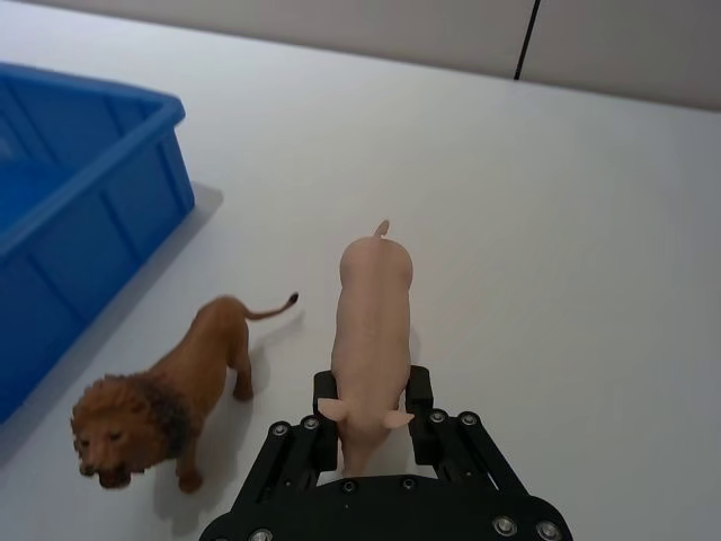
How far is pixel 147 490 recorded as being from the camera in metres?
0.181

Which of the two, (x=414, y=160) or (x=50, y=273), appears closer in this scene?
(x=50, y=273)

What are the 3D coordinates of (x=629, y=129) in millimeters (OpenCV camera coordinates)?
(226, -118, 366)

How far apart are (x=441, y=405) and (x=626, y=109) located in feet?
1.108

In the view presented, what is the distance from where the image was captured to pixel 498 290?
0.253m

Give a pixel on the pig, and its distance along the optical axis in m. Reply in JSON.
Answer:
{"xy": [374, 306], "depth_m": 0.162}

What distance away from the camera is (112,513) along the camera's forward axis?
175mm

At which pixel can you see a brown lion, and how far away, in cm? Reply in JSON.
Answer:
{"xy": [193, 378], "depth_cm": 15.9}

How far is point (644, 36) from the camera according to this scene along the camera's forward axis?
1.211 feet

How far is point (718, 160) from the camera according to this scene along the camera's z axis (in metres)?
0.337

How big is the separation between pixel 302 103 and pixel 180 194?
165 mm

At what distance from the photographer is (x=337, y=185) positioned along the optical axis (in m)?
0.315

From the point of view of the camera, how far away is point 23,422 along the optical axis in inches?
7.85

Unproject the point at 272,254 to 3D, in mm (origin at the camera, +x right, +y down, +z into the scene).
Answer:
(-52, -10, 270)

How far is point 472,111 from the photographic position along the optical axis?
0.384 metres

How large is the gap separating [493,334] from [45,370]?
0.224 meters

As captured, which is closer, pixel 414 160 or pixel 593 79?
pixel 414 160

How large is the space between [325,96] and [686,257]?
1.002 feet

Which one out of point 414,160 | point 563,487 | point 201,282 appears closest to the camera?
point 563,487
